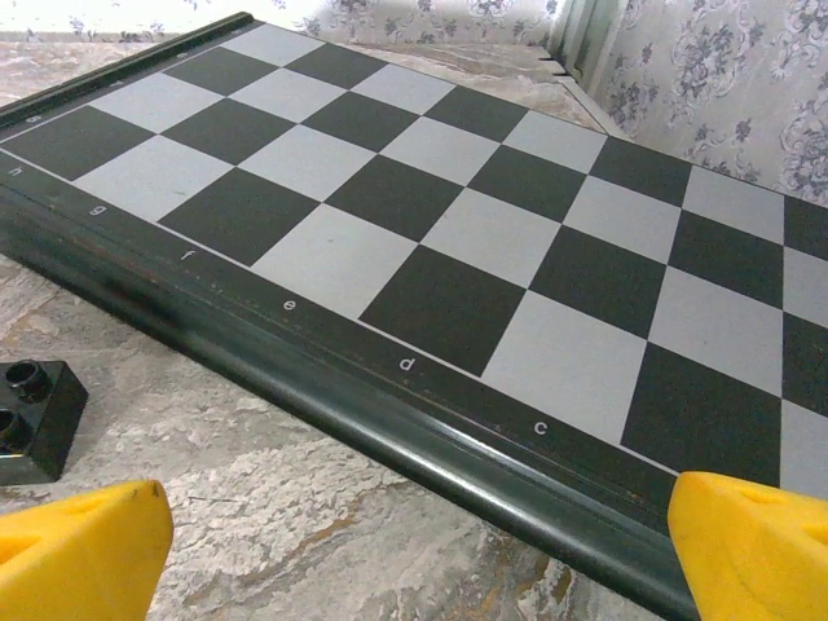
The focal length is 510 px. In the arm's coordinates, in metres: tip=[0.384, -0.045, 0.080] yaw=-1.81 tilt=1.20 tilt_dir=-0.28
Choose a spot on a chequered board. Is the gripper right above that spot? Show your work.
Chequered board: at (427, 233)
Spot straight below the gripper: (401, 595)
Offset right in the image ≈ 0.006 m
Offset up in the image ≈ 0.103 m
Image right, in the arm's axes = (cos(yaw), sin(yaw)) = (cos(-1.81), sin(-1.81)) = (-0.237, -0.972)
Image up, in the arm's axes = (-sin(yaw), cos(yaw)) = (0.972, -0.237)
Move = offset right × image right + offset up × image up = 0.006 × (-0.237, -0.972) + 0.103 × (0.972, -0.237) = (0.099, -0.030) m
New position = tip + move = (0.384, -0.045) + (0.099, -0.030) = (0.483, -0.075) m
Distance to move = √(0.099² + (-0.030)²) = 0.103 m
Lined up (within 0.02 m)? 0.103 ≥ 0.02, so no
